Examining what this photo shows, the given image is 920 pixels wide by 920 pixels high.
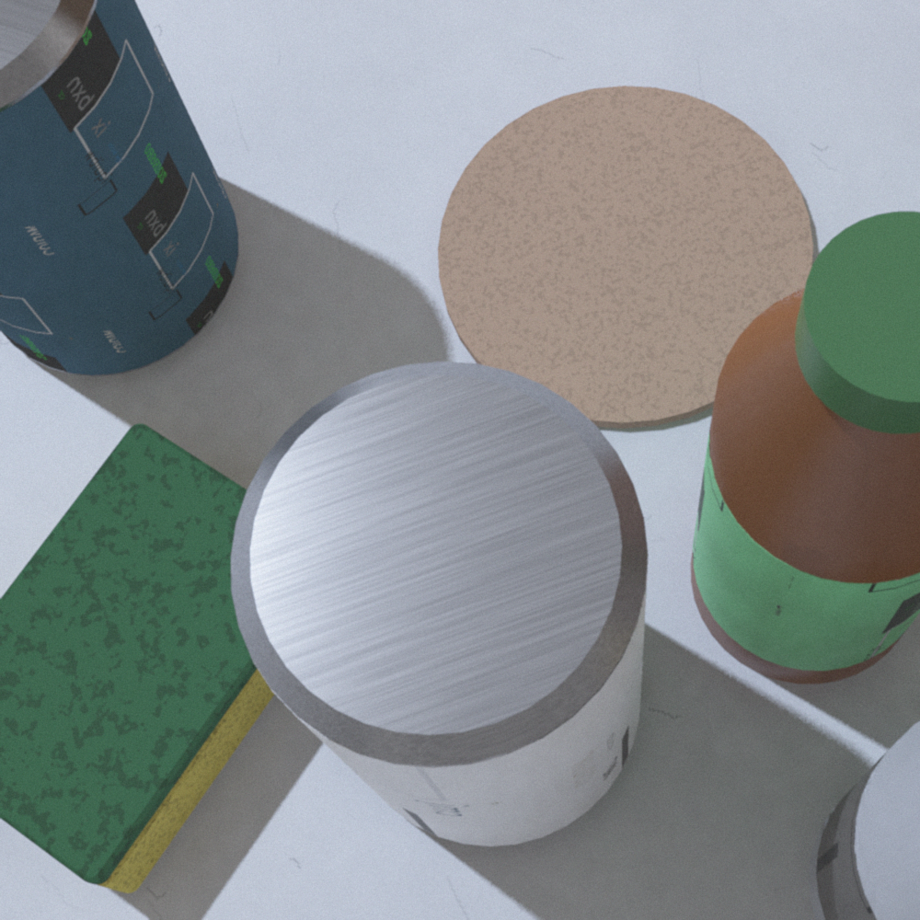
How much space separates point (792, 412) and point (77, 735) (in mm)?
172

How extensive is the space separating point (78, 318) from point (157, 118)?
0.06 meters

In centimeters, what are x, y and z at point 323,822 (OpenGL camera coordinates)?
(-3.0, -8.1, -36.0)

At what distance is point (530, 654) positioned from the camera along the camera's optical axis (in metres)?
0.24

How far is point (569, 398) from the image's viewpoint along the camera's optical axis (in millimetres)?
383

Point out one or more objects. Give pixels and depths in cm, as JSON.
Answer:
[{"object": "coaster", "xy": [621, 249], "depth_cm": 39.5}]

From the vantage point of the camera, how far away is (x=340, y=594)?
0.25 metres

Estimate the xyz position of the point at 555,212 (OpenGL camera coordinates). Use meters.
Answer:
(0.024, 0.061, -0.400)

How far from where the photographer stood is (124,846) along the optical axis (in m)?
0.33

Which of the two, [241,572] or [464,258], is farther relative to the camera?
[464,258]

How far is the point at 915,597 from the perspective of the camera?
30.0 cm

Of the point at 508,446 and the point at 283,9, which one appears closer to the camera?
the point at 508,446

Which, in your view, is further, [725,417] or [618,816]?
[618,816]

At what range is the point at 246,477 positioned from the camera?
0.39 m

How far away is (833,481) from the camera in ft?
0.83

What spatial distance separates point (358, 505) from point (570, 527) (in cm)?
3.4

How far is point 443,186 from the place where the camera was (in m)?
0.41

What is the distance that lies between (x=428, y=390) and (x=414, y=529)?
0.92 inches
